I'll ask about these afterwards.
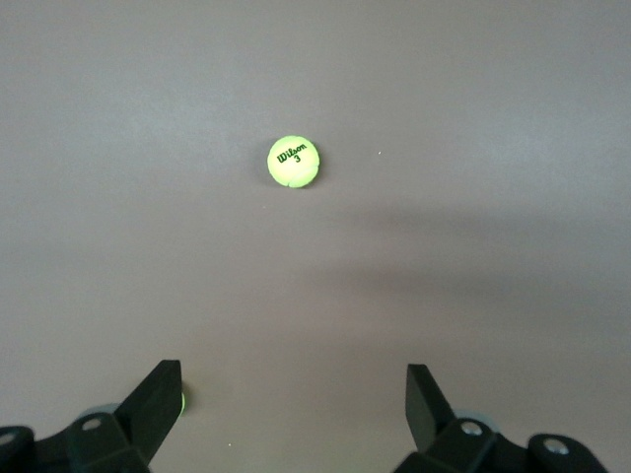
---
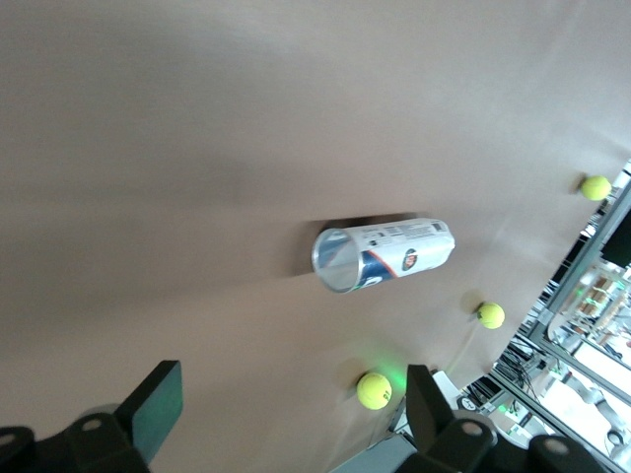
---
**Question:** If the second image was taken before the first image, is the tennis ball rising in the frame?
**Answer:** Yes.

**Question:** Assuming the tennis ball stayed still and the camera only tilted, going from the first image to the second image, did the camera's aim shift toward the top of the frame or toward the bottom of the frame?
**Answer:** Toward the top of the frame.

